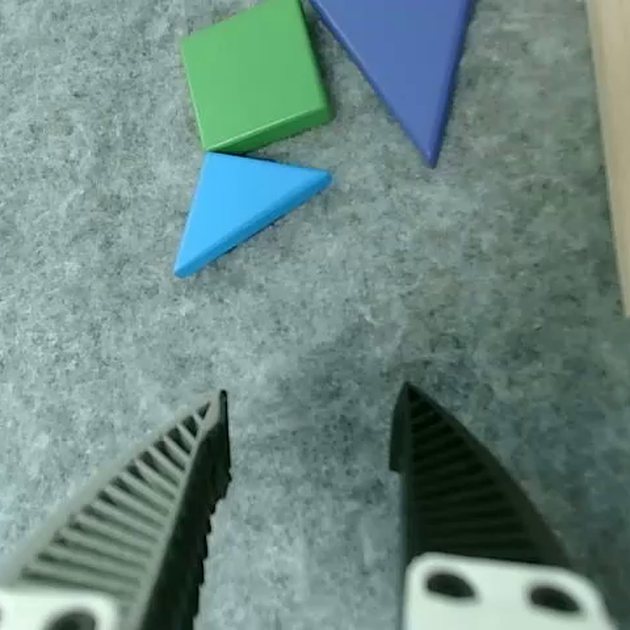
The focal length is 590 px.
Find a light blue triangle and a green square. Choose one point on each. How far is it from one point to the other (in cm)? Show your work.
Light blue triangle: pixel (243, 193), depth ≈ 14.8 cm
Green square: pixel (257, 91), depth ≈ 15.0 cm
Difference in the image plane ≈ 2.6 cm
Depth difference = 15.0 - 14.8 = 0.2 cm
Straight-line distance = sqrt(difference in the image plane^2 + depth difference^2) = sqrt(2.6^2 + 0.2^2) = 2.6 cm
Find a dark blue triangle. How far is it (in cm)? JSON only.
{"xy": [403, 42], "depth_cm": 14.4}
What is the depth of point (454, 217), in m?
0.143
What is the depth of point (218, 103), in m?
0.153
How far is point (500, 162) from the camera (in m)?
0.143
